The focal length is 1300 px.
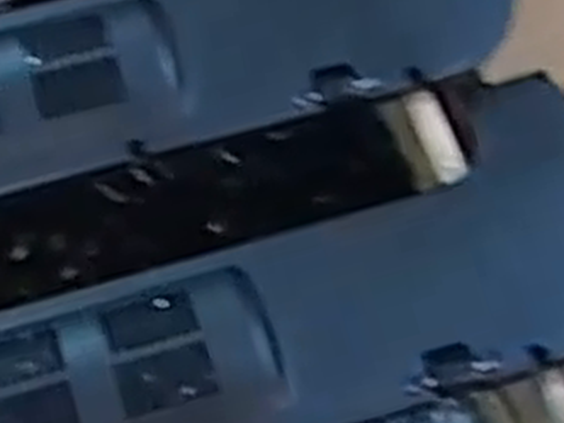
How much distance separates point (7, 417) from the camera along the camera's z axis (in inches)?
25.20

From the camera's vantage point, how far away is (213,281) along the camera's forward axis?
68.1 centimetres

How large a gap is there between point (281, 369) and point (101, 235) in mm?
247

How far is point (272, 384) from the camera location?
653mm

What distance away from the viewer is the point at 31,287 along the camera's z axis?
841 mm

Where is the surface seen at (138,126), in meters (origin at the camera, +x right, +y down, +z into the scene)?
(-0.078, -0.046, 0.704)

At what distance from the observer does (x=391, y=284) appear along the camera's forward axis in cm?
68.8

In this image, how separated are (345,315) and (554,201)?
13.1 centimetres

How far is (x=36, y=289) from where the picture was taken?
0.845 metres

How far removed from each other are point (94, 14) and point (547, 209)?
27.2 centimetres

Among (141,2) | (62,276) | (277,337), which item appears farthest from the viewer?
(62,276)

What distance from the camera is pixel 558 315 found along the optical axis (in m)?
0.674

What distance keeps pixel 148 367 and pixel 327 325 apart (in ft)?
0.583

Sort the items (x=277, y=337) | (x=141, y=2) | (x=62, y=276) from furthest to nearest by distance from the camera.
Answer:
(x=62, y=276) > (x=141, y=2) > (x=277, y=337)

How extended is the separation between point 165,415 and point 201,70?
19.9 cm

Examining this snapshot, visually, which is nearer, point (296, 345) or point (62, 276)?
point (296, 345)

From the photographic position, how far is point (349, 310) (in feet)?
2.229

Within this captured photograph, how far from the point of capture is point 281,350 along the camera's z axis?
26.13 inches

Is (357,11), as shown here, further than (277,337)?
Yes

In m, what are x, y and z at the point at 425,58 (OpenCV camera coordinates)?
(0.082, -0.087, 0.743)

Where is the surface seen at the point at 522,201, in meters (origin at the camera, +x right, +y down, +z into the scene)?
(0.128, -0.006, 0.709)

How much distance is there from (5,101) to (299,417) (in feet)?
0.761

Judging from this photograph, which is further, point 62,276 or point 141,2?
point 62,276
